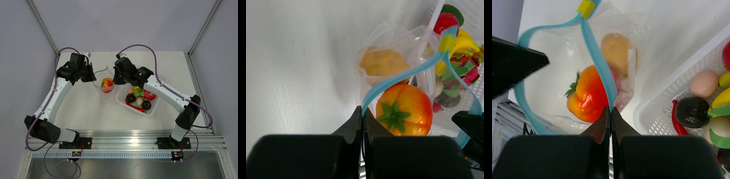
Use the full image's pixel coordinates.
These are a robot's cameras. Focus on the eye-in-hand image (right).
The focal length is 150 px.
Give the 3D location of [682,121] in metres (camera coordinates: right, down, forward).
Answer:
(0.142, 0.063, 0.294)

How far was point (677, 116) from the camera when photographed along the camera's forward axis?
0.301m

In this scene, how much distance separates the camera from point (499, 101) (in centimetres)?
60.1

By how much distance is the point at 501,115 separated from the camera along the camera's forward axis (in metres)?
0.599

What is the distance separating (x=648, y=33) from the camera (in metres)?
0.362

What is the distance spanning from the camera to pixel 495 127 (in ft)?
2.019

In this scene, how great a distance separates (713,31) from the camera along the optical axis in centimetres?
31.2

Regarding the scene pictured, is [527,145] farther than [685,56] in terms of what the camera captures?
No

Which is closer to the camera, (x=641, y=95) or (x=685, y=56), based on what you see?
(x=685, y=56)

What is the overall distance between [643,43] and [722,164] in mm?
311

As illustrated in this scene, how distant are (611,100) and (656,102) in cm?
19.0

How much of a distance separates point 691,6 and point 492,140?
0.852 metres

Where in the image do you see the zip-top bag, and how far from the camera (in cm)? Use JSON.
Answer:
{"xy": [548, 82], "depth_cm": 49.7}

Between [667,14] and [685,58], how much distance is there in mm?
113

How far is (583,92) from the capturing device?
0.174 meters

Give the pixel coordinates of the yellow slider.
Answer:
(585,6)

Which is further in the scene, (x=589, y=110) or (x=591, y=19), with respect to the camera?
(x=591, y=19)

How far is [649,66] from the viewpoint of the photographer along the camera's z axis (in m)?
0.368

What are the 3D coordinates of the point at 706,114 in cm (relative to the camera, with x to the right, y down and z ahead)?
(18.2, 4.5, 27.9)
